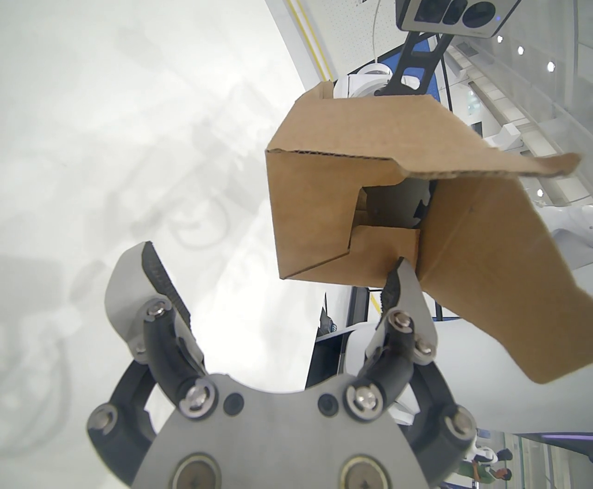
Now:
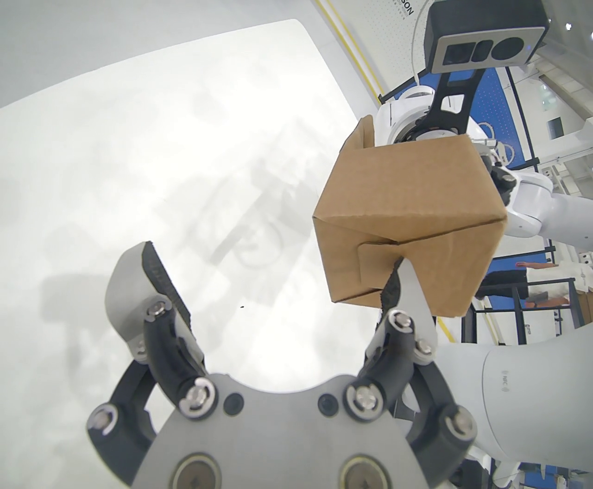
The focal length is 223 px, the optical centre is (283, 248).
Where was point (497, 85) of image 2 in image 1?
[434, 86]
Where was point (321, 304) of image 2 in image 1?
[268, 289]
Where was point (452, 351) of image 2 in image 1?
hidden
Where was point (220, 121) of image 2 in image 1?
[153, 64]
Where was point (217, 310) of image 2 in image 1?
hidden
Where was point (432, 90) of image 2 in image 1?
[389, 69]
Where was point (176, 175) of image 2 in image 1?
[88, 124]
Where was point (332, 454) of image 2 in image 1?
on the gripper
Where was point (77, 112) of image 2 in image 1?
out of view
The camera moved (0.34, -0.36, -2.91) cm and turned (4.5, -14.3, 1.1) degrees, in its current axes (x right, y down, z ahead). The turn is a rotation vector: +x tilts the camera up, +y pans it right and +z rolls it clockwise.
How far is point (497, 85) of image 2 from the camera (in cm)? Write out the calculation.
In image 1: (434, 86)
Lens distortion: too large to triangulate
Depth ~ 193.6 cm
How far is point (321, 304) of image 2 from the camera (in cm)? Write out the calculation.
In image 1: (268, 289)
Lens distortion: small
Without the rotation = (268, 289) rotated by (-4.5, 14.3, -1.1) degrees = (325, 308)
Shift in x = 325 - 321 = 4 px, too small to triangulate
Depth ~ 37.3 cm
